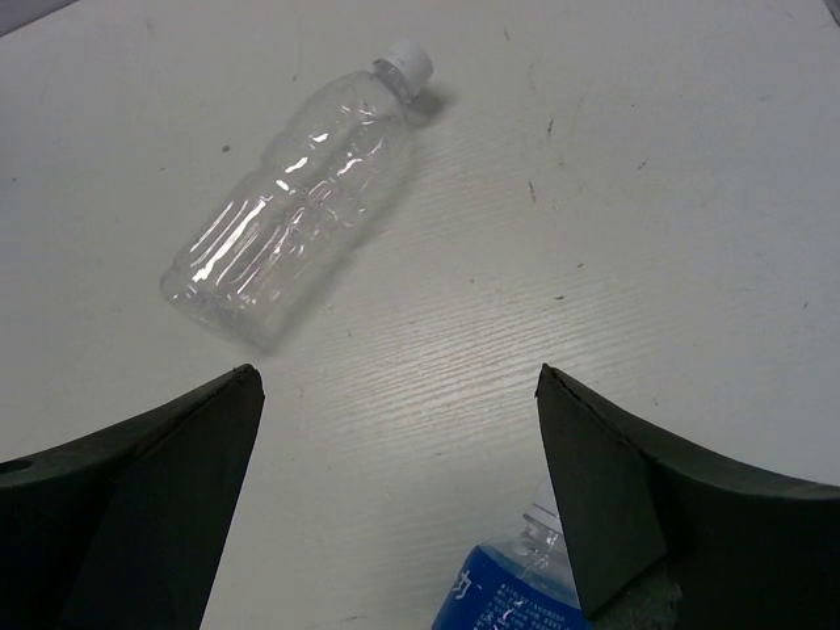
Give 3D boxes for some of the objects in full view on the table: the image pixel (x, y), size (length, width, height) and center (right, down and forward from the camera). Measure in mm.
clear plastic bottle: [320, 180]; [209, 52, 55]; [-69, -77, 320] mm

